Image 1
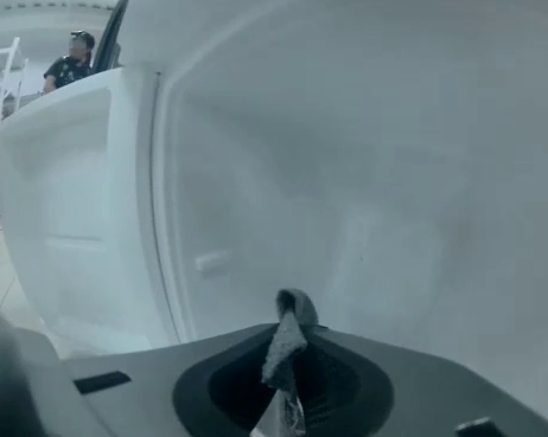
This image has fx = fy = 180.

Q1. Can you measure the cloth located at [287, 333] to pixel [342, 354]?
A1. Roughly 3.6 cm in a straight line.

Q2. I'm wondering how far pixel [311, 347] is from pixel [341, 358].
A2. Somewhere around 2.0 cm.

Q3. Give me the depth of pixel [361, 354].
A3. 5.7 cm from the camera.

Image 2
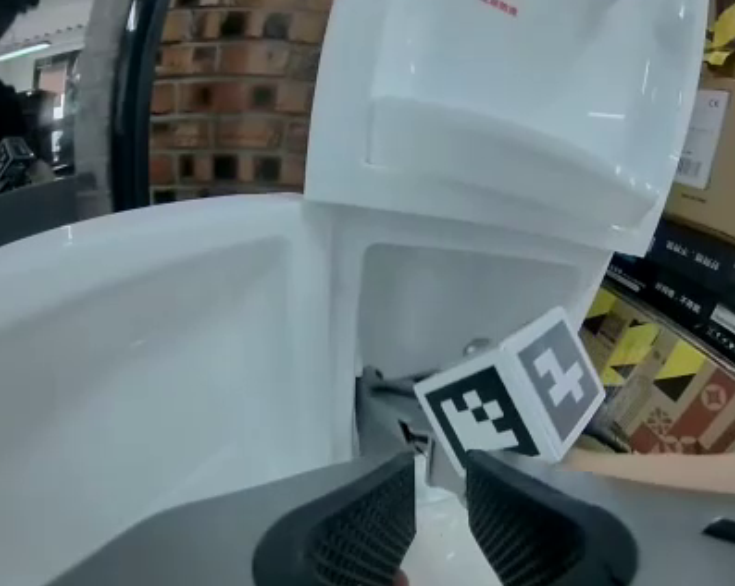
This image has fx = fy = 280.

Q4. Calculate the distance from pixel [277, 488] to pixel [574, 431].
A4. Straight line: 13.8 cm.

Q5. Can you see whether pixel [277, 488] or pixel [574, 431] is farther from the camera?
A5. Probably pixel [574, 431].

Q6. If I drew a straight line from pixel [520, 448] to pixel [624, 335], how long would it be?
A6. Best guess: 37.7 cm.

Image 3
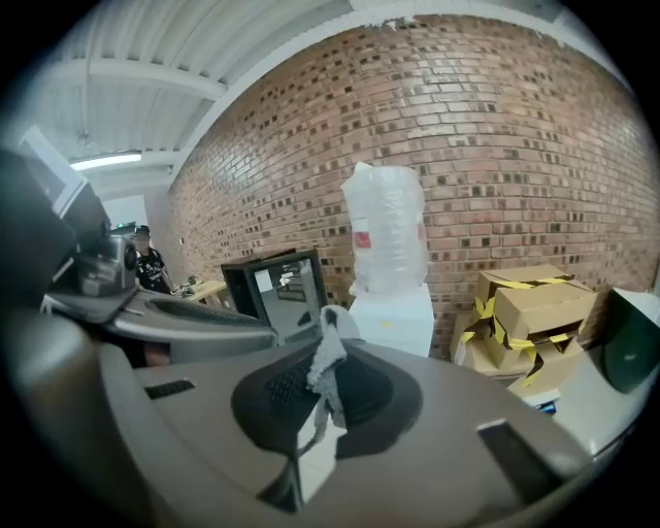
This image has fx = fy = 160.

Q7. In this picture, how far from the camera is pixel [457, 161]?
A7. The camera is 48.9 cm from pixel [457, 161].

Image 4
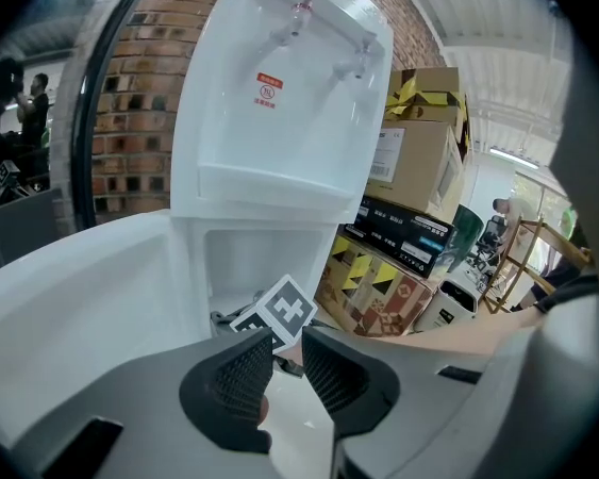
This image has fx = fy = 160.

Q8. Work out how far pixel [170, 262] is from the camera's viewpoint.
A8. Estimated at 15.7 cm.

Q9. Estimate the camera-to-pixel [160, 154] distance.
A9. That's 33.2 cm.

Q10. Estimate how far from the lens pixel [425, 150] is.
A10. Somewhere near 29.7 cm.

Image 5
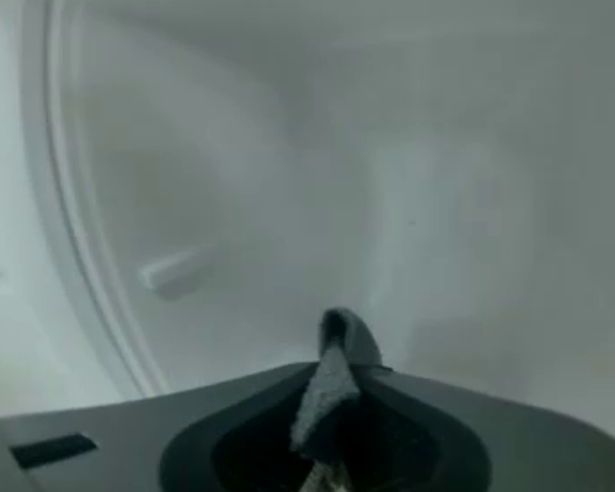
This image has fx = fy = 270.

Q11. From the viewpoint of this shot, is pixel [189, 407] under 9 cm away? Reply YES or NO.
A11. YES

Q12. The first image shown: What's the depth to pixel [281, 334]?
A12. The depth is 8.6 cm.

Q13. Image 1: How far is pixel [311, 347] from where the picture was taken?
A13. About 7.3 cm from the camera.

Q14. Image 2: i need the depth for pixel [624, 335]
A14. Roughly 30.8 cm from the viewpoint.

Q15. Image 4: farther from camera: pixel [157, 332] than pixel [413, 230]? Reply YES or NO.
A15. NO

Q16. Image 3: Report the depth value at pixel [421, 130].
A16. Maybe 50.5 cm.

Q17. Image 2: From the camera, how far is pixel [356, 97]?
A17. Close to 12.1 cm.

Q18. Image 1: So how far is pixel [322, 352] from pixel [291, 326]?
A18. 2.9 cm

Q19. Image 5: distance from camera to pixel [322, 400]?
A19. 8.6 cm, roughly.

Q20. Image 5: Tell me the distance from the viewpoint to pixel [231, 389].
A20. 8.0 cm, roughly.

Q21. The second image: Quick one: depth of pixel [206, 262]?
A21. The camera is 12.6 cm from pixel [206, 262].

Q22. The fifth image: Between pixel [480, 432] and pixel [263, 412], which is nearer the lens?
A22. The closer one is pixel [480, 432].

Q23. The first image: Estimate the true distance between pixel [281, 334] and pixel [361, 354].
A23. 4.4 cm or so.

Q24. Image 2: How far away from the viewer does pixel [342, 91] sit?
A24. Depth: 11.9 cm.

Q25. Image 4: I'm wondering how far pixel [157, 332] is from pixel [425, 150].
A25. approx 62.2 cm

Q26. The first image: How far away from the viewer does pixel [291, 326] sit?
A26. Looks like 9.2 cm.

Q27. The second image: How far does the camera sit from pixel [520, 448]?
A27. Looks like 10.8 cm.

